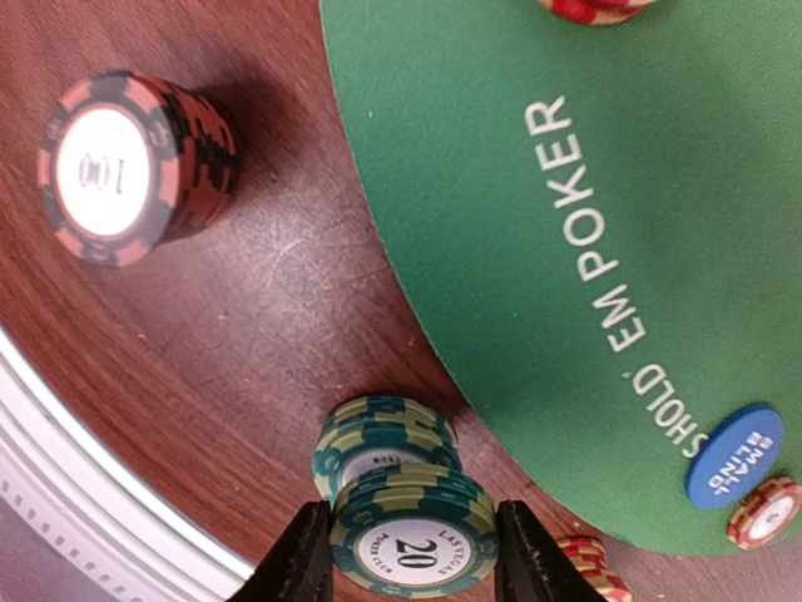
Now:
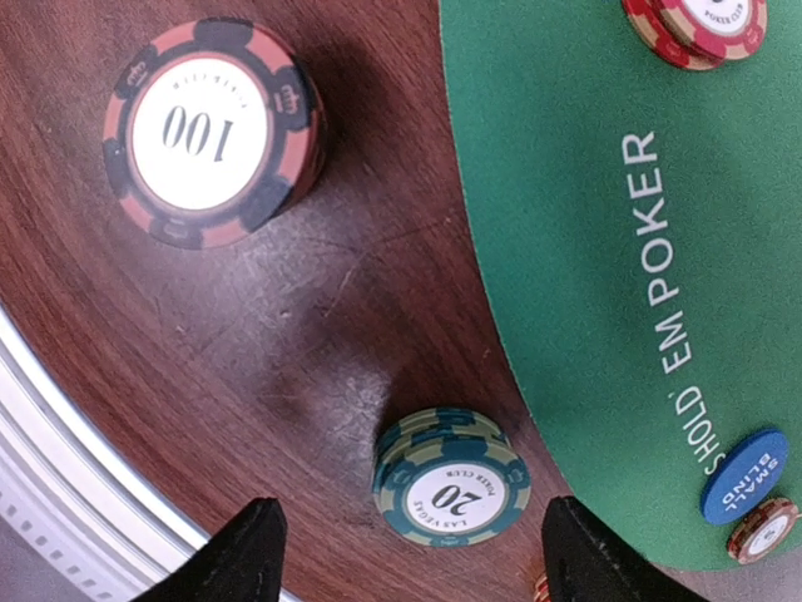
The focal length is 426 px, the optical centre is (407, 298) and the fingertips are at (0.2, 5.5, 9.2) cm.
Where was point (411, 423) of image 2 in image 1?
[345, 411]
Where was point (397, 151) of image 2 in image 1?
[298, 155]
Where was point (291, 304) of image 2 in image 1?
[227, 306]
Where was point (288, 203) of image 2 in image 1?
[188, 220]
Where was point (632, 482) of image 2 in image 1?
[597, 467]
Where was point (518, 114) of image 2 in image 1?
[406, 102]
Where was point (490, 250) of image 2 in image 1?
[395, 239]
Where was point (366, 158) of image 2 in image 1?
[271, 166]
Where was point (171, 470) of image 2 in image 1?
[155, 465]
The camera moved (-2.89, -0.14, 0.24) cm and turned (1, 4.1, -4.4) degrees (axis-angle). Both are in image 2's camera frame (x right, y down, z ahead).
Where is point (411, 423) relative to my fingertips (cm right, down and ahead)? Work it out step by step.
In image 1: (345, 411)
Lens distortion: small
Corrected for the turn = (345, 411) rotated by (-1, -4.1, 4.4) degrees = (304, 414)
Parallax in x = 304 - 411 = -107 px
Pixels from centre = 304 - 407 = -103 px
Depth = (focal length · move right - pixels from centre · move ahead) / parallax = (426 · (-2.89) - (-103) · 0.24) / (-107) = (-1231.14 - (-24.72)) / (-107) = -1206.42 / (-107) = 11.3 cm
Right of the camera = (x - centre x) · depth / focal length = (411 - 407) · 11.3 / 426 = 0.1 cm
Down from the camera = (y - centre y) · depth / focal length = (423 - 298) · 11.3 / 426 = 3.3 cm
From the fingertips = (right, down, depth) - fingertips = (0.1, 3.3, 11.3) - (0.2, 5.5, 9.2) = (-0.1, -2.2, 2.1) cm
Between the fingers? no
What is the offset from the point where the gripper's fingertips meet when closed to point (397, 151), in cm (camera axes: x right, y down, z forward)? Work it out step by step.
In image 1: (298, 155)
Lens distortion: small
Corrected for the turn = (298, 155) rotated by (-1, -4.1, 4.4) degrees = (277, 151)
Parallax in x = 277 - 397 = -120 px
Pixels from centre = 277 - 407 = -130 px
Depth = (focal length · move right - pixels from centre · move ahead) / parallax = (426 · (-2.89) - (-130) · 0.24) / (-120) = (-1231.14 - (-31.2)) / (-120) = -1199.94 / (-120) = 10.0 cm
Right of the camera ≈ -0.2 cm
Down from the camera ≈ -3.6 cm
From the fingertips = (right, down, depth) - fingertips = (-0.2, -3.6, 10.0) - (0.2, 5.5, 9.2) = (-0.4, -9.1, 0.8) cm
Between the fingers? no
